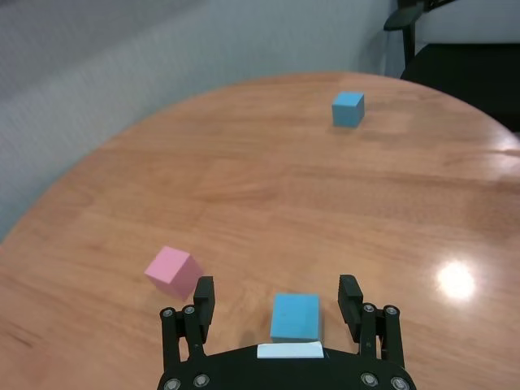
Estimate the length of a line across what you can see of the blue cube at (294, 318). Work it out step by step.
Physical size ~ 3.0 cm
Edge pixels: (272, 318), (319, 318)
Size in pixels = 319 - 272 = 47 px
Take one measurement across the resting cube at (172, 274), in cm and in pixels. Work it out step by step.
Physical size ~ 3.9 cm
Edge pixels: (161, 290), (189, 254)
Size in pixels = sqrt((189 - 161)**2 + (290 - 254)**2) = 46 px
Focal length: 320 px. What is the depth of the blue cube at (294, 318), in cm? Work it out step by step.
Distance = focal length * physical size / size in pixels = 320 * 3.0 / 47 = 20.4 cm
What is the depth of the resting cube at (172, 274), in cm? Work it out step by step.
Distance = focal length * physical size / size in pixels = 320 * 3.9 / 46 = 27.1 cm
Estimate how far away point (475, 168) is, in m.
0.296
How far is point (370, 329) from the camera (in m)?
0.132
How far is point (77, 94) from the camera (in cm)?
47.8
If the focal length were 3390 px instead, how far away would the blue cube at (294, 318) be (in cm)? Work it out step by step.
Distance = focal length * physical size / size in pixels = 3390 * 3.0 / 47 = 216.4 cm
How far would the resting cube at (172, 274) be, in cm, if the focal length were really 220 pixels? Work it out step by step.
Distance = focal length * physical size / size in pixels = 220 * 3.9 / 46 = 18.7 cm
